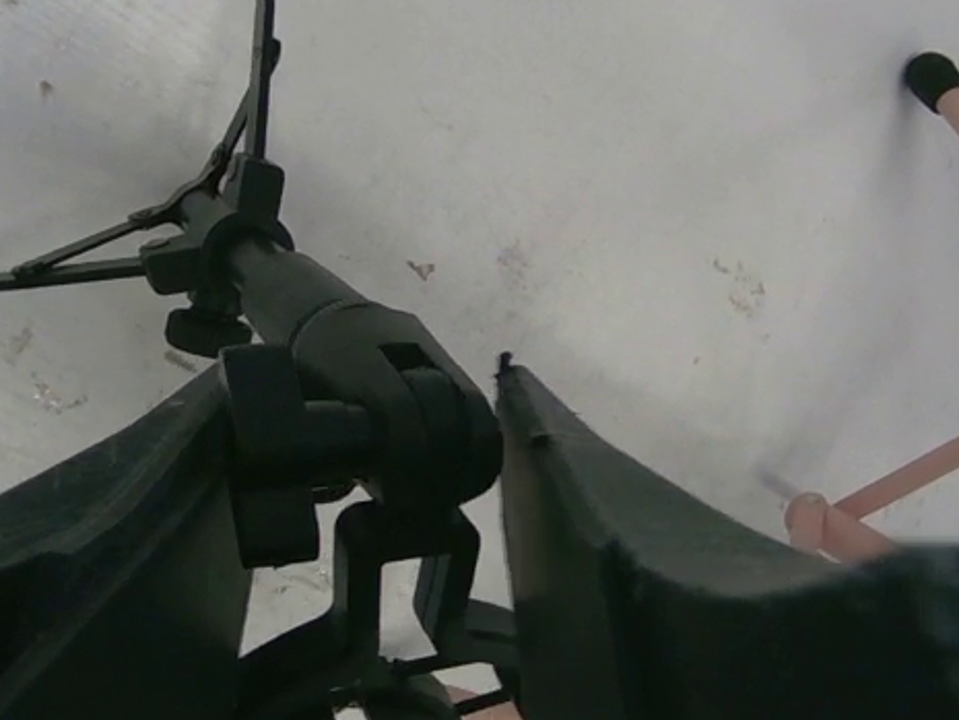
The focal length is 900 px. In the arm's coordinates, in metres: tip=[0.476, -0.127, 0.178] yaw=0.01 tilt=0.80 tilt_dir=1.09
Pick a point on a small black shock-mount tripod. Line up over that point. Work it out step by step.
Small black shock-mount tripod: at (357, 409)
Going straight down, the gripper lands at: (374, 378)
Error right in the picture ≈ -0.007 m
Error up in the picture ≈ 0.000 m
Picture right, in the arm's axes = (cos(yaw), sin(yaw)) = (cos(0.01), sin(0.01)) = (1.000, 0.010)
Picture up, in the arm's axes = (-sin(yaw), cos(yaw)) = (-0.010, 1.000)
Move = error right × picture right + error up × picture up = -0.007 × (1.000, 0.010) + 0.000 × (-0.010, 1.000) = (-0.007, 0.000) m
Target = tip + move = (0.476, -0.127) + (-0.007, 0.000) = (0.469, -0.127) m
Distance to move = √((-0.007)² + 0.000²) = 0.007 m
Lined up before the move (within 0.02 m)? 0.007 < 0.02, so yes
